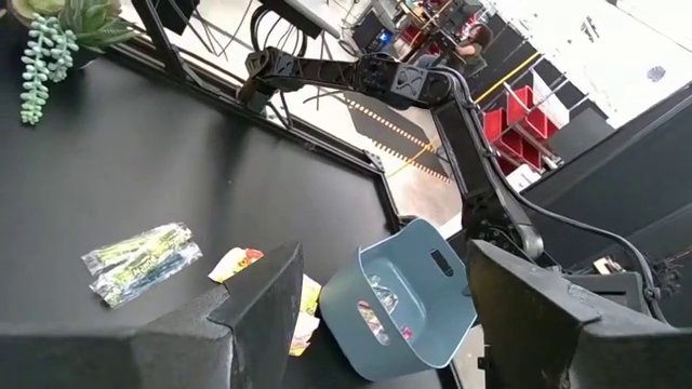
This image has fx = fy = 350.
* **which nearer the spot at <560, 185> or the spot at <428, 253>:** the spot at <428, 253>
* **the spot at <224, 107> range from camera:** 2.2 feet
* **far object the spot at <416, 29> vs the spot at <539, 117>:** the spot at <416, 29>
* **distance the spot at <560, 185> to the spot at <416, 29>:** 13.5 feet
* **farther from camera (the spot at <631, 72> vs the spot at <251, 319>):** the spot at <631, 72>
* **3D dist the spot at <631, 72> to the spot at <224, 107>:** 13.8 feet
